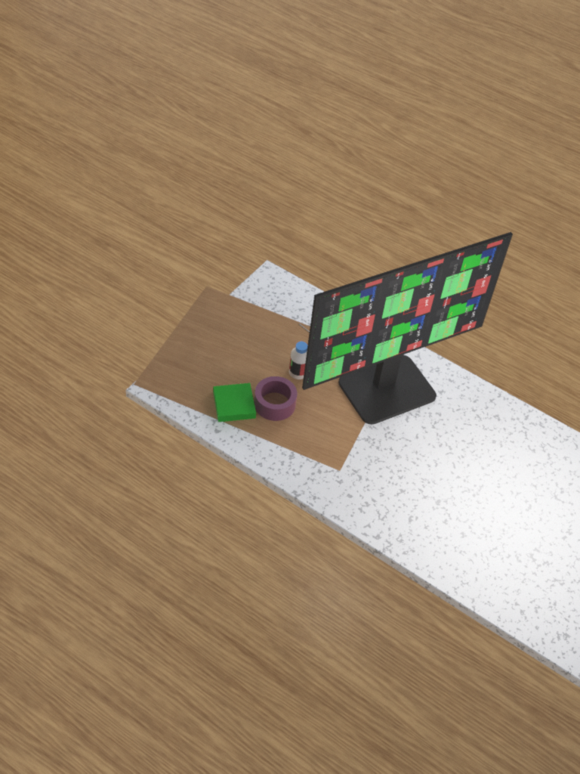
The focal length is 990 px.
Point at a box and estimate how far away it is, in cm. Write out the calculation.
Pixel: (234, 402)
Endpoints: (215, 404), (253, 400)
Size in the image = sqrt((253 - 215)**2 + (404 - 400)**2) = 38 px
Physical size ~ 9.5 cm
Depth = focal length * physical size / size in the image = 990 * 9.5 / 38 = 247.5 cm
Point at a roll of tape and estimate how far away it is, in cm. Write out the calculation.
Pixel: (276, 388)
Endpoints: (275, 376), (275, 420)
Size in the image = 420 - 376 = 44 px
Physical size ~ 11.5 cm
Depth = focal length * physical size / size in the image = 990 * 11.5 / 44 = 258.8 cm
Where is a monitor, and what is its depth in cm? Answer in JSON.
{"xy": [399, 326], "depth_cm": 237.0}
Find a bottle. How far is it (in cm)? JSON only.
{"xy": [298, 360], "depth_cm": 252.1}
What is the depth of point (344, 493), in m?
2.366
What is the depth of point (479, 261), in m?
2.328
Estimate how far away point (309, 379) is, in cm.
235.6
